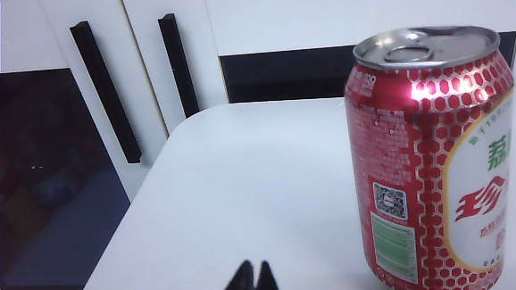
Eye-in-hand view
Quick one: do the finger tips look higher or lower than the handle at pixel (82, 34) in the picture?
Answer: lower
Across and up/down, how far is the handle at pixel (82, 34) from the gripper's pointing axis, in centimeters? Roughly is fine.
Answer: 17 centimeters left, then 4 centimeters down
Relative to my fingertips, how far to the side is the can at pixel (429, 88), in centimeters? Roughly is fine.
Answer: 6 centimeters right
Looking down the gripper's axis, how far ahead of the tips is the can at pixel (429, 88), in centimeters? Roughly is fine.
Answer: 6 centimeters
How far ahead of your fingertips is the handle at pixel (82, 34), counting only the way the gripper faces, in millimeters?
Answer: 267 millimeters
